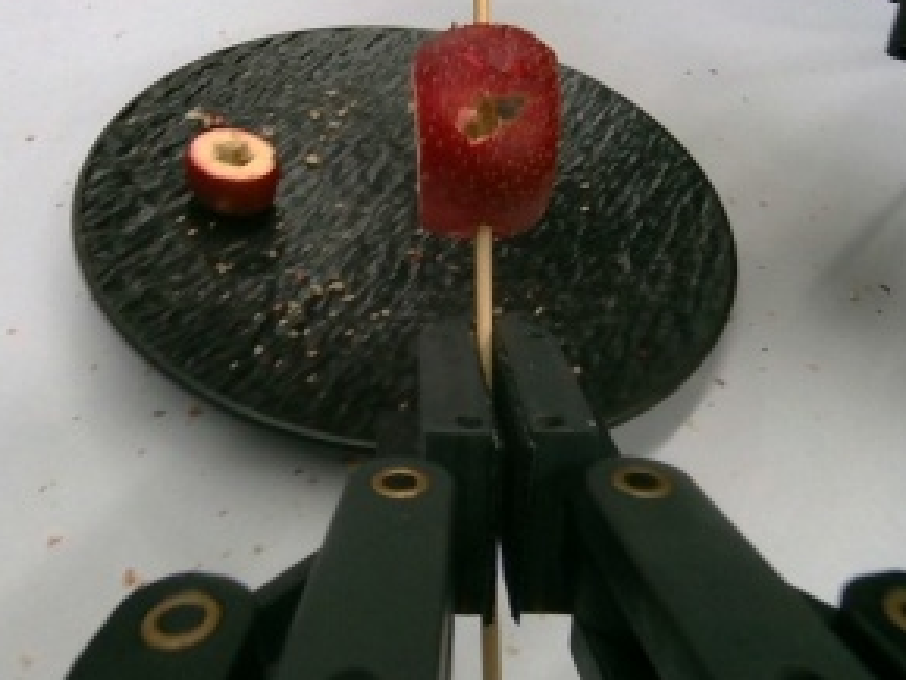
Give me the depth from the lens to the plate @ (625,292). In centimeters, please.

about 21.0 centimetres

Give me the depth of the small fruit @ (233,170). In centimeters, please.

about 20.7 centimetres

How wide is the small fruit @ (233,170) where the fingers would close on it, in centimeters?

about 2.7 centimetres

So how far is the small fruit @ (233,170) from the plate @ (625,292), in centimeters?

about 12.6 centimetres

